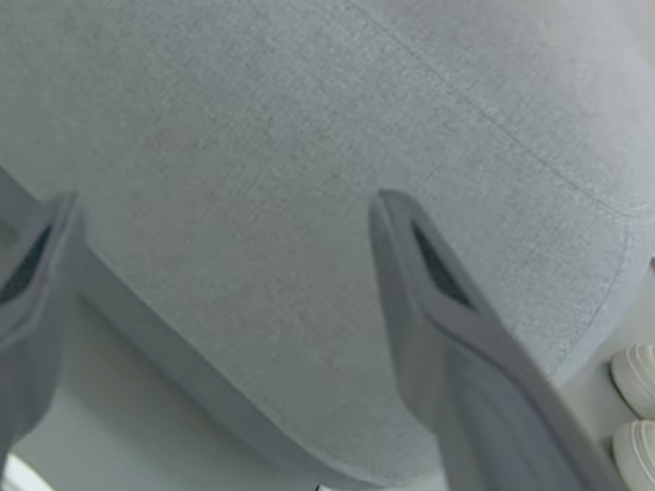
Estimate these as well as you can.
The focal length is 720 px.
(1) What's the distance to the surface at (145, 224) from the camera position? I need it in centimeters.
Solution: 41.1
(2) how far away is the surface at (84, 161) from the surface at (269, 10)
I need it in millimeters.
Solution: 143
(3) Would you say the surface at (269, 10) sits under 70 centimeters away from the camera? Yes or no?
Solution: yes
